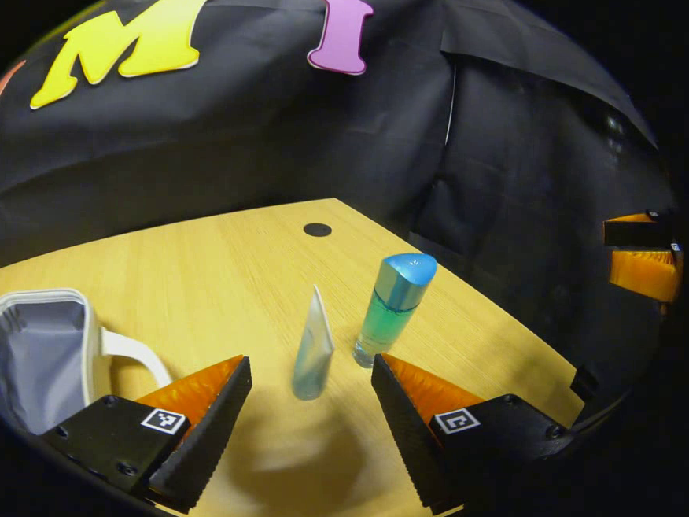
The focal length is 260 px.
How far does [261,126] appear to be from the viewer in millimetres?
416

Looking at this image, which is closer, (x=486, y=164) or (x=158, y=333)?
(x=158, y=333)

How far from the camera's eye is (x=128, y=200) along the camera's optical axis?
1.124ft

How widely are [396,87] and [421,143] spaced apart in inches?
7.87

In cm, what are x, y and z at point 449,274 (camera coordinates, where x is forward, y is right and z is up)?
(43.3, 19.1, -3.2)

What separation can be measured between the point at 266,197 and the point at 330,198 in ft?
0.592

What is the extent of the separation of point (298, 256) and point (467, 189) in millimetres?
574

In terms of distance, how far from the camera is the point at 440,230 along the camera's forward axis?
2.521ft

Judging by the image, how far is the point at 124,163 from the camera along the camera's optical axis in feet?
0.962

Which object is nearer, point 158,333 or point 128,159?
point 158,333

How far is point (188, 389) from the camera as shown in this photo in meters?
0.085

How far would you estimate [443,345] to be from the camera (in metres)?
0.290

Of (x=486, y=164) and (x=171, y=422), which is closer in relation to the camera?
(x=171, y=422)

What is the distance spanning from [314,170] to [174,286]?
1.380ft

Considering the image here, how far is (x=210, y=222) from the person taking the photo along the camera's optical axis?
1.528 feet

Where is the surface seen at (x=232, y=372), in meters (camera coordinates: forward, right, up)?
(0.112, -0.058, -0.069)

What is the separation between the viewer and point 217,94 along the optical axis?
0.319 metres
